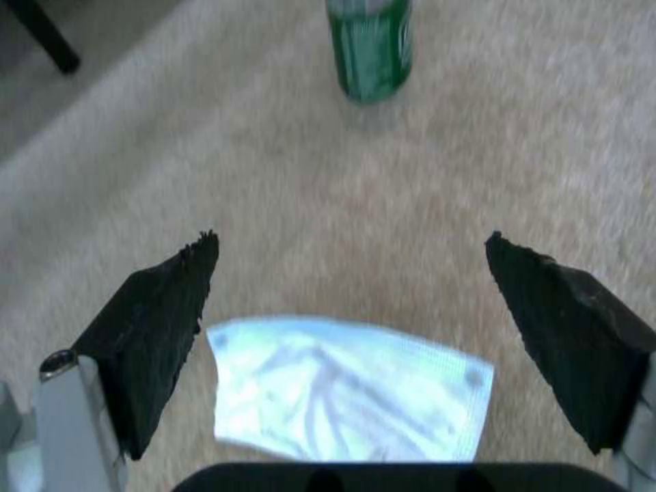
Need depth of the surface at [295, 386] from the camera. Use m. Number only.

0.201

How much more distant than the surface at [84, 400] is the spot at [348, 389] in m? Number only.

0.134

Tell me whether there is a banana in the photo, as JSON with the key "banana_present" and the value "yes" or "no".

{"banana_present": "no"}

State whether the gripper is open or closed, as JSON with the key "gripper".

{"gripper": "open"}

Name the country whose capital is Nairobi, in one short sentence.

Nairobi is the capital of Kenya.

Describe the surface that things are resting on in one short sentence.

Things are resting on a beige or greyish-brown carpeted floor.

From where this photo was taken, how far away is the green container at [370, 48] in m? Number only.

0.234

